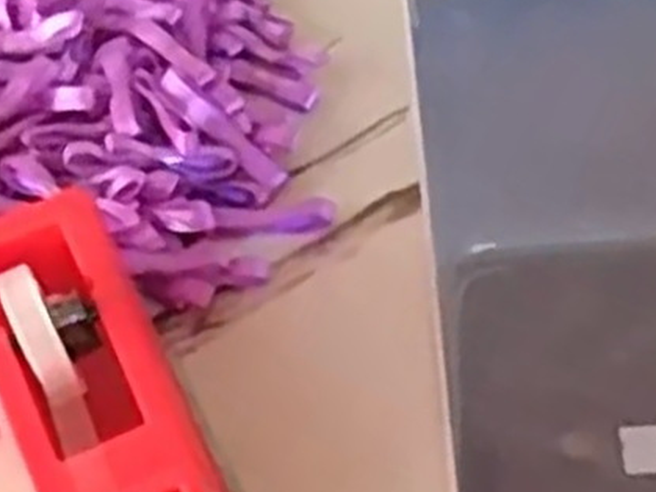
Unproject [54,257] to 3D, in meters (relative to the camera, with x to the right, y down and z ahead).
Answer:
(-0.093, 0.004, 0.404)

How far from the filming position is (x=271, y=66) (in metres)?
0.56

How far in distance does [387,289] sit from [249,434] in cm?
8.4

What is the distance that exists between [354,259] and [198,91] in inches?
4.00

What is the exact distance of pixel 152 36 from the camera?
53.5cm

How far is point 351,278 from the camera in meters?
0.47

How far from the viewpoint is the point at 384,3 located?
0.60 m

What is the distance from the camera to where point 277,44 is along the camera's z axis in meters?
0.57

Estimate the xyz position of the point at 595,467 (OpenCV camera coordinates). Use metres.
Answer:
(0.195, 0.162, 0.856)

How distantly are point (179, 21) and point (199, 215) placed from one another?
0.417ft

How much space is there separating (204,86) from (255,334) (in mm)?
120

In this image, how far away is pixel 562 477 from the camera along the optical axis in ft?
2.84

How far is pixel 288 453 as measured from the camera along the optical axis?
0.42 meters

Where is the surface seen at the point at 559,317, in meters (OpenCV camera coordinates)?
(0.184, 0.057, 0.941)

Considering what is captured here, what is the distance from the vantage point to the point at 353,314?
1.511ft

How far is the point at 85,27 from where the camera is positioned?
0.54 m

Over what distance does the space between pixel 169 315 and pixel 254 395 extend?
0.174 feet
